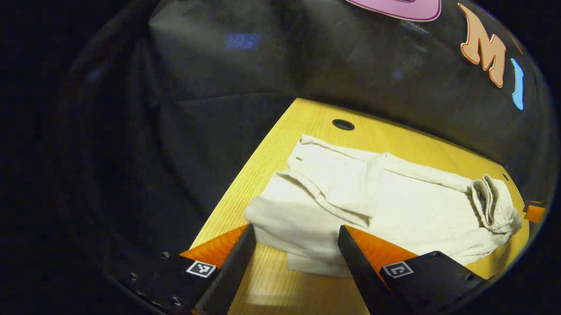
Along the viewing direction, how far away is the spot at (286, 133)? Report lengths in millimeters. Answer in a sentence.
The spot at (286, 133) has a depth from the camera of 305 mm.
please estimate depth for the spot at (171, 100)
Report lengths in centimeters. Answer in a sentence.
Relative to the camera, the spot at (171, 100) sits at a depth of 37.7 cm.
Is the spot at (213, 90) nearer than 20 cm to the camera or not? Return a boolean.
False
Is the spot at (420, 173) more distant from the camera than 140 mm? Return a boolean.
True
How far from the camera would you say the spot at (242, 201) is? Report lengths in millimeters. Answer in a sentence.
Looking through the camera, the spot at (242, 201) is about 178 mm away.
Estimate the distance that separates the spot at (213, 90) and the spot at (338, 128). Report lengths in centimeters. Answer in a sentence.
distance from the spot at (213, 90) to the spot at (338, 128) is roughly 33.7 cm
